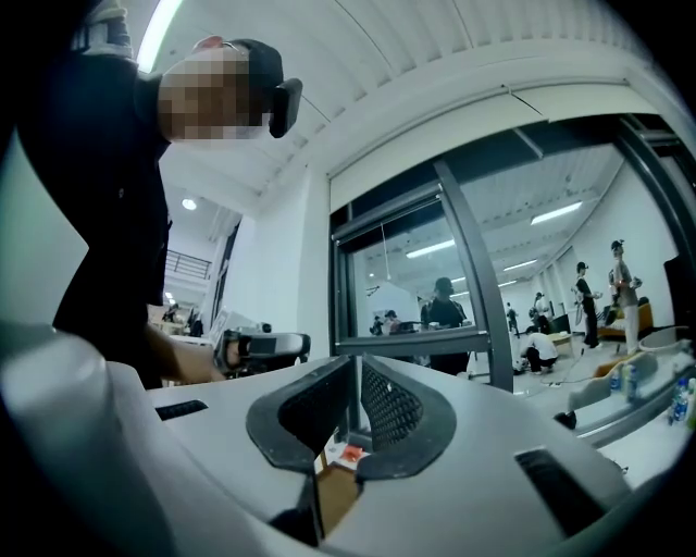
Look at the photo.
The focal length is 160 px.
<question>How far does pixel (334, 350) lie from the point of view of this shot?
(A) 300.5cm (B) 172.7cm (C) 99.3cm (D) 522.7cm</question>
<answer>C</answer>
<question>Which is the far one, pixel (289, 173) or pixel (406, 140)?
(A) pixel (289, 173) (B) pixel (406, 140)</question>
<answer>A</answer>
<question>Ranking pixel (389, 137) and pixel (413, 159) by distance from the camera, which comes out farther?
(A) pixel (389, 137) (B) pixel (413, 159)</question>
<answer>A</answer>
<question>Looking at this photo, what's the depth of pixel (356, 311)?
(A) 480.4cm (B) 294.1cm (C) 110.2cm (D) 180.0cm</question>
<answer>C</answer>
<question>I need the actual distance from pixel (289, 173) to pixel (334, 350), not the on-screen one.
(A) 266.3cm (B) 108.1cm (C) 418.1cm (D) 169.6cm</question>
<answer>D</answer>
<question>what depth is pixel (349, 131) at
(A) 56.7cm (B) 104.3cm</question>
<answer>B</answer>
<question>Straight-line distance, pixel (389, 137) to pixel (356, 311)?
(A) 56.5cm (B) 87.4cm (C) 135.3cm</question>
<answer>C</answer>
